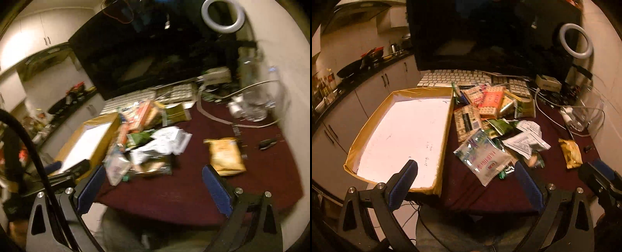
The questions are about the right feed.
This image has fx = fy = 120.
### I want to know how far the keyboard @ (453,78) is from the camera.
42.0cm.

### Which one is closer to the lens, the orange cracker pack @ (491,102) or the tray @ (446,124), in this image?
The tray.

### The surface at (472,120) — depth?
26.3cm.

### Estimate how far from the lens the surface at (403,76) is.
119.5cm.

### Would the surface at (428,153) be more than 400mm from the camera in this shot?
No.

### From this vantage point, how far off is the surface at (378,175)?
17.8cm.

